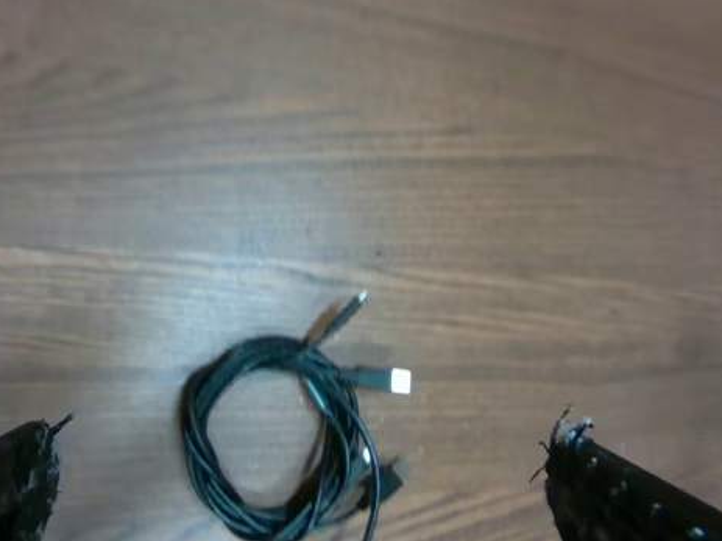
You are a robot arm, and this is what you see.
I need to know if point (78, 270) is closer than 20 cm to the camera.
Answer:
no
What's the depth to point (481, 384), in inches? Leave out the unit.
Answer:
15.8
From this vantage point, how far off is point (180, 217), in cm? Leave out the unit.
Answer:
32.1
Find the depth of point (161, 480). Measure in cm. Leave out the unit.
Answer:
29.5
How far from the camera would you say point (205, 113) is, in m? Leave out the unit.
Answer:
0.338
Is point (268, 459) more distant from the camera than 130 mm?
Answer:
yes
